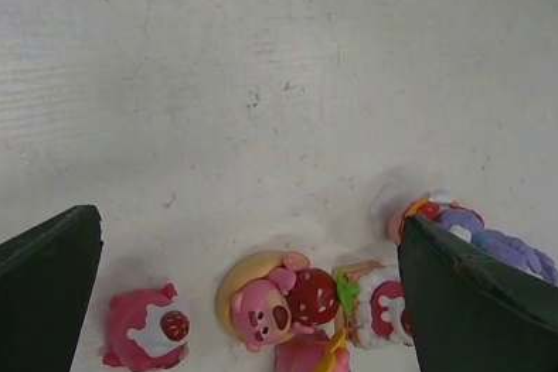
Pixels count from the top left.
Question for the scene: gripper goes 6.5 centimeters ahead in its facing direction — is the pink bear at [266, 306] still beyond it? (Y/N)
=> N
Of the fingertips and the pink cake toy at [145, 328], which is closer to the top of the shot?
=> the fingertips
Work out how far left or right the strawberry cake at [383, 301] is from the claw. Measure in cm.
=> right by 7.5 centimeters
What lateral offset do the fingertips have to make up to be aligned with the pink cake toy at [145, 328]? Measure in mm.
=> left by 50 millimeters
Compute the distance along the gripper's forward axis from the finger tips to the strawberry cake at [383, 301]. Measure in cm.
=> 6.6 centimeters
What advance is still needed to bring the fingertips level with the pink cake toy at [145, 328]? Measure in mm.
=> 17 millimeters
